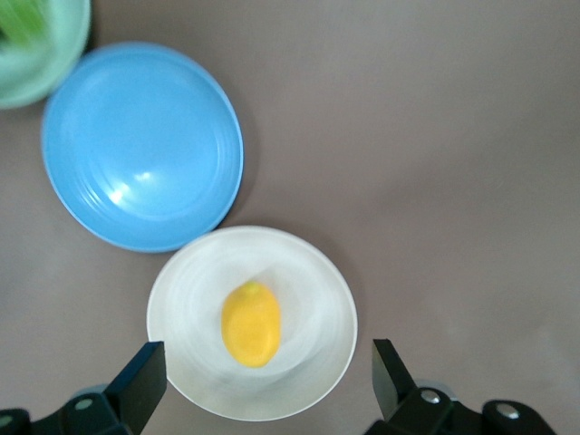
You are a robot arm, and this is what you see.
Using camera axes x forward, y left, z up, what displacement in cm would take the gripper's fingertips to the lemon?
(17.3, 2.7, -4.1)
